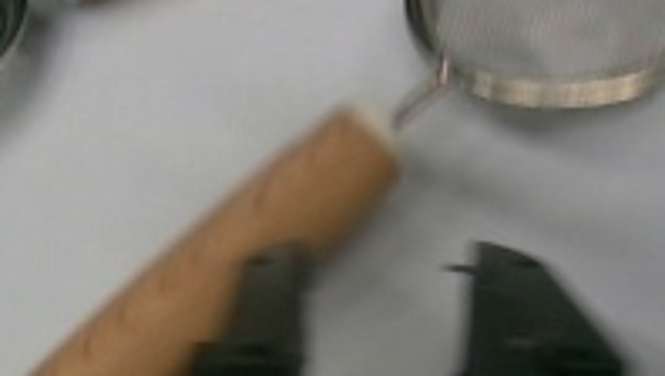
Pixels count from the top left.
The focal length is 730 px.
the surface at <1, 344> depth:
16.0 cm
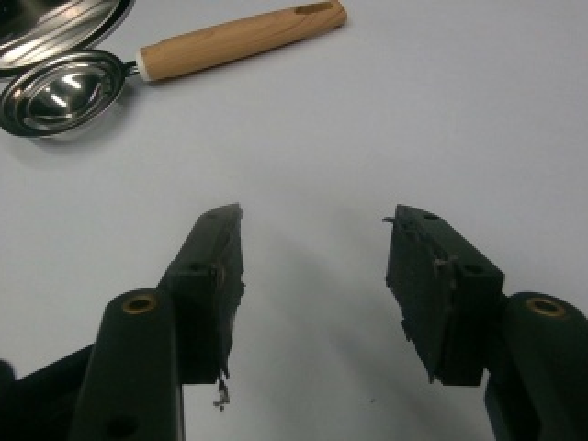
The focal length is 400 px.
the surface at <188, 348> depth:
7.6 cm
